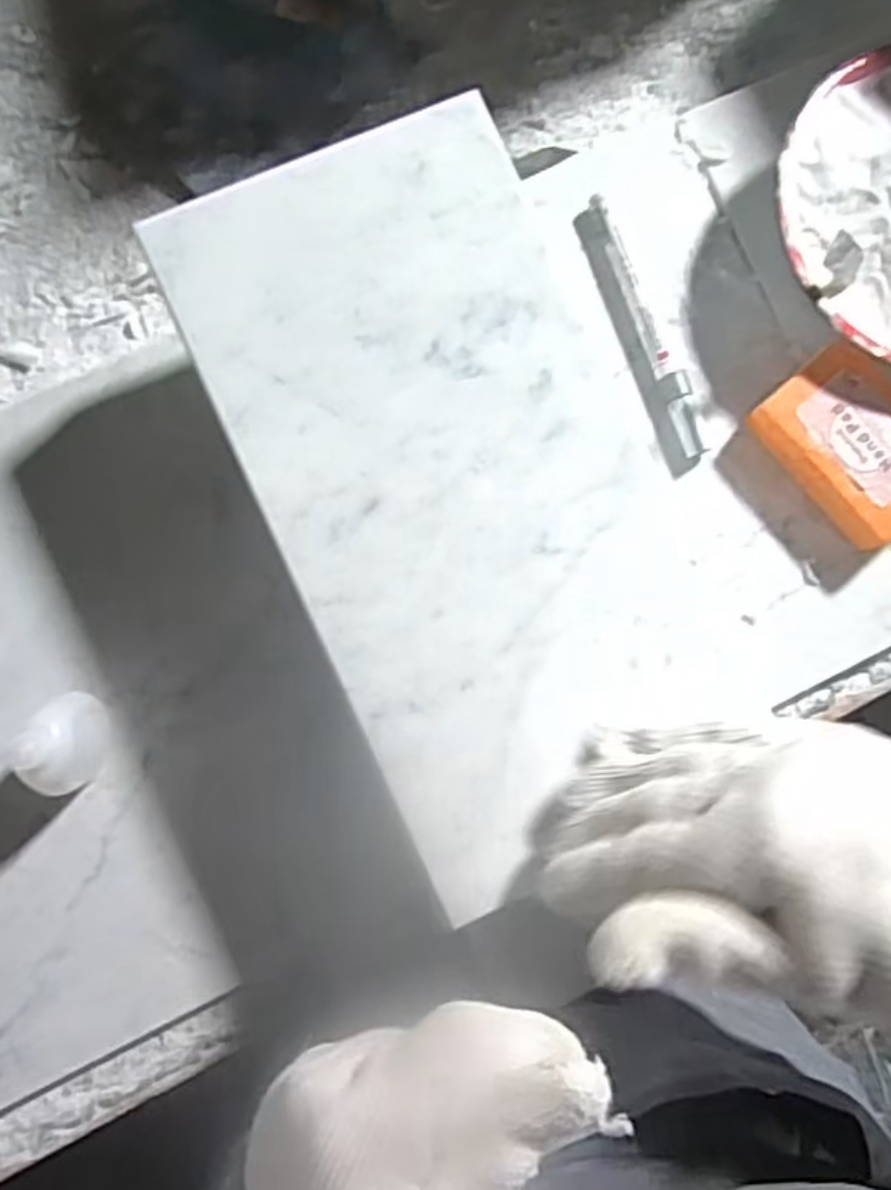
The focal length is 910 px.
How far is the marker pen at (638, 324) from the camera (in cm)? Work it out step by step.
Edges: (590, 198), (695, 466)
True size across the view ≈ 14.8 cm
Size in pixels = √((695 − 590)² + (466 − 198)²) = 288 px
Distance = focal length × true size ÷ size in pixels = 910 × 14.8 ÷ 288 = 46.8 cm
